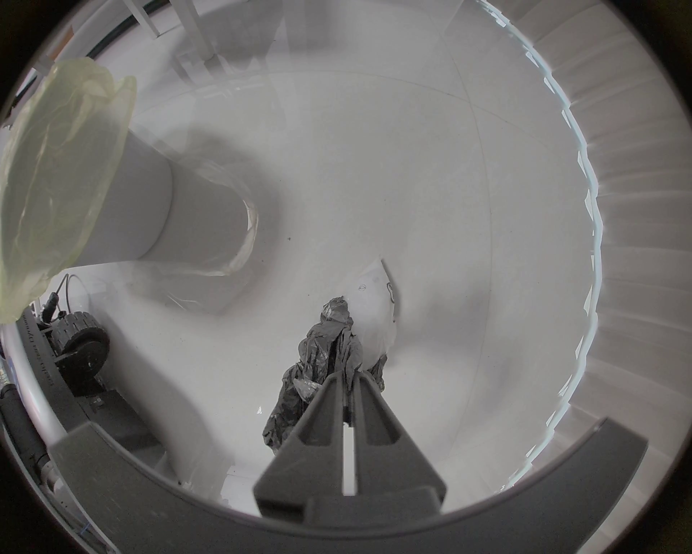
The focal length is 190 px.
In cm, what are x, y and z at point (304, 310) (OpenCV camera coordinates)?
(-4.8, 3.9, 21.4)

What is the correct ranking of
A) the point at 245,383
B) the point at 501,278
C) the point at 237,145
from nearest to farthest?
the point at 237,145, the point at 245,383, the point at 501,278

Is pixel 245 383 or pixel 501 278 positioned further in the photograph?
pixel 501 278

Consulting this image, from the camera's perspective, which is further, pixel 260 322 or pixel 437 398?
pixel 437 398

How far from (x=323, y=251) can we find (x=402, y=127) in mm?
204

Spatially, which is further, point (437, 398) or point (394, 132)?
point (437, 398)

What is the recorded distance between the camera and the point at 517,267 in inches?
10.03

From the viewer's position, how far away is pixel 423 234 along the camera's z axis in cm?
22.0

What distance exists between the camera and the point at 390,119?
0.20 m

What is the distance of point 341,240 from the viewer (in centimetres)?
21.0

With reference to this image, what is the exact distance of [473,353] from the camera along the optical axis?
0.833ft

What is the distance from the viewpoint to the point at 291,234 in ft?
0.67

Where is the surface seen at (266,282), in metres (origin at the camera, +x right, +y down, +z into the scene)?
(-0.092, 0.006, 0.207)

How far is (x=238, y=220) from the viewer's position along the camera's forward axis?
19.8 cm

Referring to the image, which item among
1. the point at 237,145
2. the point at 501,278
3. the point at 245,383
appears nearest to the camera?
the point at 237,145

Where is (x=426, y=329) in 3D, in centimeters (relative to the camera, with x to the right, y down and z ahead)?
(10.9, 7.0, 23.4)

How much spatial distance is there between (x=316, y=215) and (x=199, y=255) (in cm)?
15.7

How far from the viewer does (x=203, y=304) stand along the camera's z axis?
20.3 cm

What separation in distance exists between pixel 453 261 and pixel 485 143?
22.6 centimetres

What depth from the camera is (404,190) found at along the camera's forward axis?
0.21 metres

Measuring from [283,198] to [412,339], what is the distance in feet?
0.78

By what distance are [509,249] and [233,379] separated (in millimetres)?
469

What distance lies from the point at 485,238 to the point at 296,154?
0.28 metres
